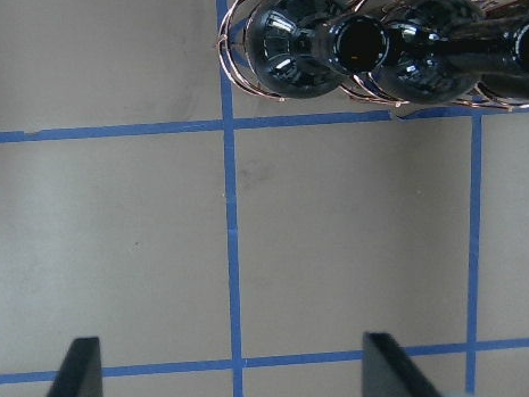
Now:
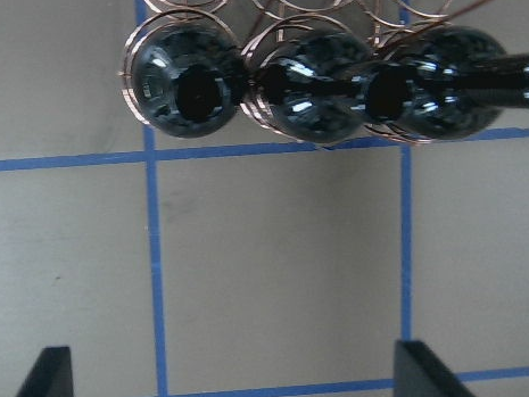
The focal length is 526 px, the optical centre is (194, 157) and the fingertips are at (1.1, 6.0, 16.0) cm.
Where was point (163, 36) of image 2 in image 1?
[277, 0]
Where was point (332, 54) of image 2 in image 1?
[449, 14]
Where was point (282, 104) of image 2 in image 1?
[396, 65]
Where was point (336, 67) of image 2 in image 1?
[453, 28]
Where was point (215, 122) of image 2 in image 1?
[329, 83]
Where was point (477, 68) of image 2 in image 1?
out of view
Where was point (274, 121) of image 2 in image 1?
[383, 82]
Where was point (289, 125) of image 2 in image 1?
[397, 86]
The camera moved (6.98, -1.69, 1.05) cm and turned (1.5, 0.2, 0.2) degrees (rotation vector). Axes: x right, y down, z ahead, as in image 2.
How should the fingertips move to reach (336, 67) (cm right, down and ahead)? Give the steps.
Same point in image 1: (453, 28)
Lens distortion: small
Corrected for the turn = (453, 28) rotated by (-1.5, -0.2, -0.2) degrees = (449, 42)
Parallax in x = 449 - 336 = 113 px
Pixels from centre = 449 - 194 = 255 px
Depth = (focal length * move right - pixels from centre * move ahead) / parallax = (526 * 6.98 - 255 * 1.05) / 113 = (3671.48 - 267.75) / 113 = 3403.73 / 113 = 30.1 cm
Right of the camera = (x - centre x) * depth / focal length = (336 - 194) * 30.1 / 526 = 8.1 cm
Down from the camera = (y - centre y) * depth / focal length = (67 - 157) * 30.1 / 526 = -5.2 cm
From the fingertips = (right, down, depth) - fingertips = (8.1, -5.2, 30.1) - (1.1, 6.0, 16.0) = (7.0, -11.2, 14.1) cm
Between the fingers? no
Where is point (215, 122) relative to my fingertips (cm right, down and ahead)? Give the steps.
Same point in image 1: (329, 83)
Lens distortion: small
Corrected for the turn = (329, 83) rotated by (-1.5, -0.2, -0.2) degrees = (326, 97)
Parallax in x = 326 - 215 = 111 px
Pixels from centre = 326 - 194 = 132 px
Depth = (focal length * move right - pixels from centre * move ahead) / parallax = (526 * 6.98 - 132 * 1.05) / 111 = (3671.48 - 138.6) / 111 = 3532.88 / 111 = 31.8 cm
Right of the camera = (x - centre x) * depth / focal length = (215 - 194) * 31.8 / 526 = 1.3 cm
Down from the camera = (y - centre y) * depth / focal length = (122 - 157) * 31.8 / 526 = -2.1 cm
From the fingertips = (right, down, depth) - fingertips = (1.3, -2.1, 31.8) - (1.1, 6.0, 16.0) = (0.2, -8.1, 15.8) cm
Between the fingers? no
